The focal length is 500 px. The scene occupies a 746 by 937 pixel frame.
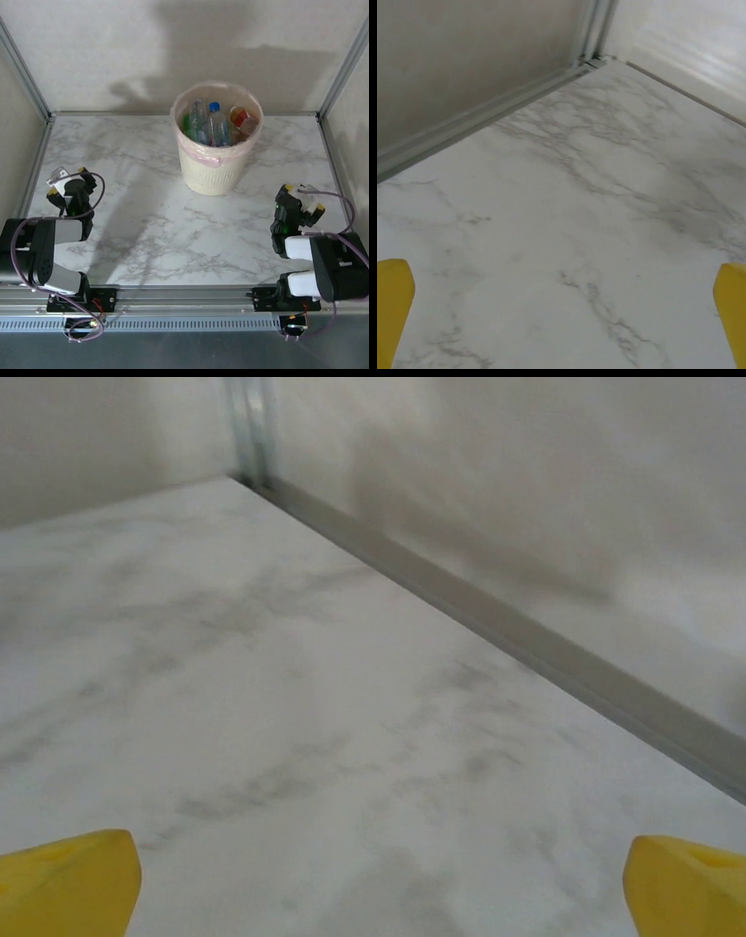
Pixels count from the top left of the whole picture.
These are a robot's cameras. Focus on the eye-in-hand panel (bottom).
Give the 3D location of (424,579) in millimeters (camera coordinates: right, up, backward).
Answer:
(41, 61, -396)

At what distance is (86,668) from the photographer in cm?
26.9

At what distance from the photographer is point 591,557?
0.910 ft

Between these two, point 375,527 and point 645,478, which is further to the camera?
point 375,527

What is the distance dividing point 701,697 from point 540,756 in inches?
4.20

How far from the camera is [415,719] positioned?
240mm

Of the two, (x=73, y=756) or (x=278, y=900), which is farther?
(x=73, y=756)

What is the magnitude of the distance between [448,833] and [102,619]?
24.3 centimetres

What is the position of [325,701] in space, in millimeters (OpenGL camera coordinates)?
(-24, -23, -249)

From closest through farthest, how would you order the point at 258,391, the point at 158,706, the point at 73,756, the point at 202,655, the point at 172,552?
the point at 73,756 < the point at 158,706 < the point at 202,655 < the point at 172,552 < the point at 258,391

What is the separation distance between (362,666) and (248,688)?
0.061 m

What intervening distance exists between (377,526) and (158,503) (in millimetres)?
198

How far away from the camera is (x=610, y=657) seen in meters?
0.290

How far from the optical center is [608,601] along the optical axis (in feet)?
0.916

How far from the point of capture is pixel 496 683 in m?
0.259

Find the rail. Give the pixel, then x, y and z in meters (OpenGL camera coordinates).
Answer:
(506,634), at (0.093, 0.016, -0.346)

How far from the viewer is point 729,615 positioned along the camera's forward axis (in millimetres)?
232

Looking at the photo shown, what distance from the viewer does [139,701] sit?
24.9cm
